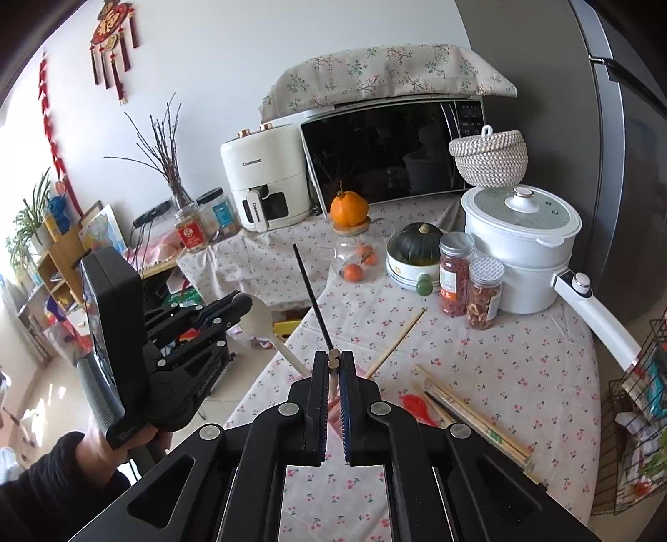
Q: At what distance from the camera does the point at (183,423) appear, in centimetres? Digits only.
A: 13.2
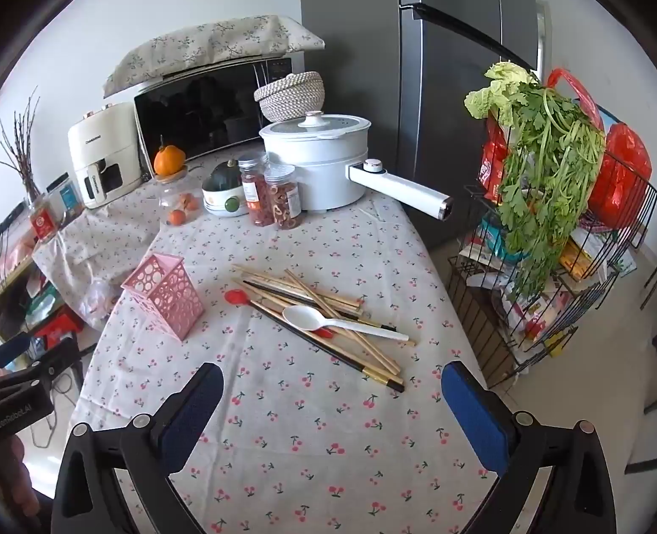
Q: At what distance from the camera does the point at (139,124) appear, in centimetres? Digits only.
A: 47.0
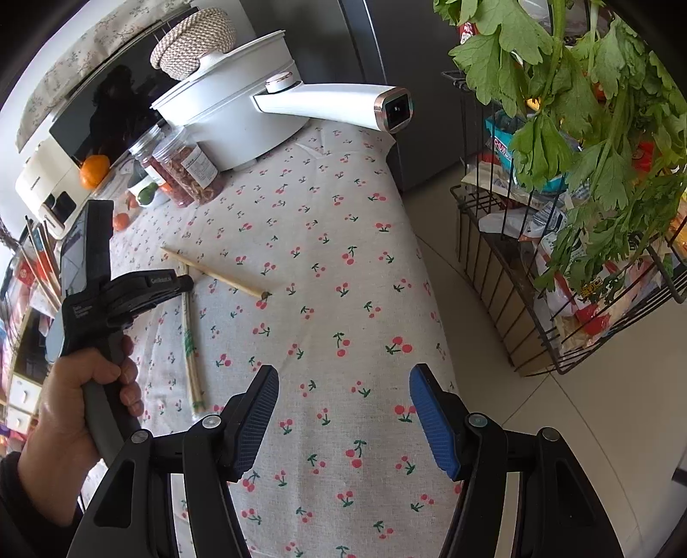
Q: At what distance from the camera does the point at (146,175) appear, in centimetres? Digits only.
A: 34.3
